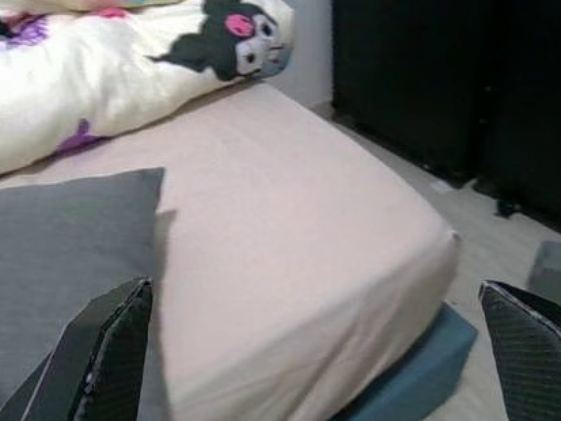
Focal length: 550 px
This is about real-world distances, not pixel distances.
Input: How far apart, point to point, are the spot at column 342, row 215 and the spot at column 410, row 390?
Output: About 0.286 m apart.
Input: Of the two, the spot at column 410, row 390 and the spot at column 556, row 285, which one is farther back?
Output: The spot at column 556, row 285 is the farther one.
Input: Which is the closer of the two, the spot at column 342, row 215 or the spot at column 192, row 128?
Output: The nearer one is the spot at column 342, row 215.
Input: How far does the camera sit from the spot at column 472, row 391?
Output: Depth: 0.956 m.
Input: Could you estimate how far the spot at column 156, row 386 is from the camera?
Output: Depth: 0.443 m.
Input: Estimate the distance from the camera to the spot at column 61, row 277.
Output: That's 0.457 m.
